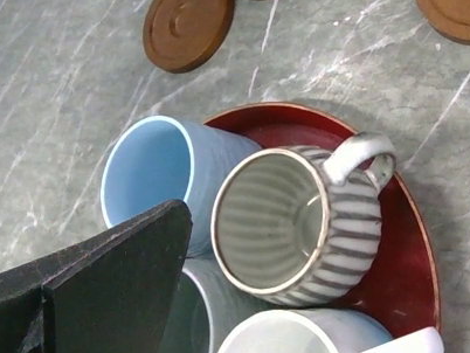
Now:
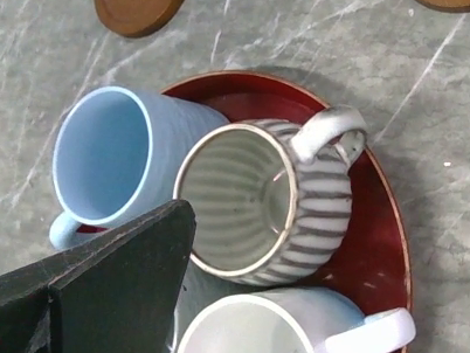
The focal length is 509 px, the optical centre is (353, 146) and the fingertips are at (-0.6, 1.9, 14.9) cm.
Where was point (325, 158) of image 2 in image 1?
[356, 181]
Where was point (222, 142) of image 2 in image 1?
[258, 167]
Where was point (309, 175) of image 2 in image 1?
[340, 197]
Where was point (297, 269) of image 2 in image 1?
[329, 289]
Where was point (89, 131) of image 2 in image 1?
[135, 158]
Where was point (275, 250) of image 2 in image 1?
[307, 268]
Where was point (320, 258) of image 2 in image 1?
[351, 279]
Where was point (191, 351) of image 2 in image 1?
out of view
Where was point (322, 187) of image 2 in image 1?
[353, 208]
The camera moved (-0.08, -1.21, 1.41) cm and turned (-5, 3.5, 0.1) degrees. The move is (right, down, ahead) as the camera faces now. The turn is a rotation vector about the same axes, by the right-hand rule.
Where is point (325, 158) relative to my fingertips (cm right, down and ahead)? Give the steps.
Same point in image 1: (356, 181)
Lens distortion: small
Without the rotation = (356, 181) rotated by (5, -3.5, -0.1) degrees = (325, 137)
Shift in y = 137 - 158 = -21 px
Pixels from centre = 137 - 146 = -9 px
Depth = (focal length * move down - pixels from centre * move ahead) / shift = (509 * (-1.21) - (-9) * 1.41) / (-21) = (-615.89 - (-12.69)) / (-21) = -603.2 / (-21) = 28.7 cm
Right of the camera = (x - centre x) * depth / focal length = (325 - 353) * 28.7 / 509 = -1.6 cm
Down from the camera = (y - centre y) * depth / focal length = (158 - 146) * 28.7 / 509 = 0.7 cm
Offset = (right, down, depth) - fingertips = (-1.6, 0.7, 28.7) - (-0.6, 1.9, 14.9) = (-1.0, -1.2, 13.8) cm
Is that point where the fingertips would close? no
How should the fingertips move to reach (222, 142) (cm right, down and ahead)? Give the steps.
Same point in image 1: (258, 167)
Lens distortion: small
Without the rotation = (258, 167) rotated by (5, -3.5, -0.1) degrees = (225, 123)
Shift in y = 123 - 142 = -19 px
Pixels from centre = 123 - 146 = -23 px
Depth = (focal length * move down - pixels from centre * move ahead) / shift = (509 * (-1.21) - (-23) * 1.41) / (-19) = (-615.89 - (-32.43)) / (-19) = -583.46 / (-19) = 30.7 cm
Right of the camera = (x - centre x) * depth / focal length = (222 - 353) * 30.7 / 509 = -7.9 cm
Down from the camera = (y - centre y) * depth / focal length = (142 - 146) * 30.7 / 509 = -0.2 cm
Offset = (right, down, depth) - fingertips = (-7.9, -0.2, 30.7) - (-0.6, 1.9, 14.9) = (-7.3, -2.1, 15.8) cm
Is that point where the fingertips would close? no
